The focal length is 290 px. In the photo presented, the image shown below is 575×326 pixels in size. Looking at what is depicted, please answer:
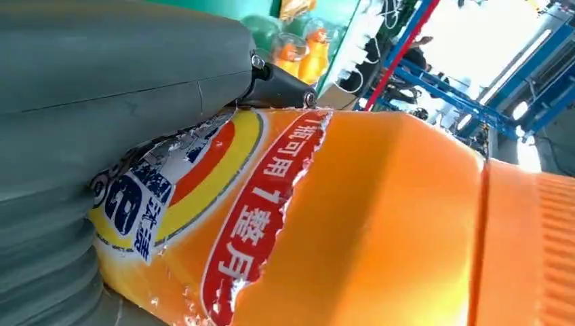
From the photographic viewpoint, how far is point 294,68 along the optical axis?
48.0 centimetres
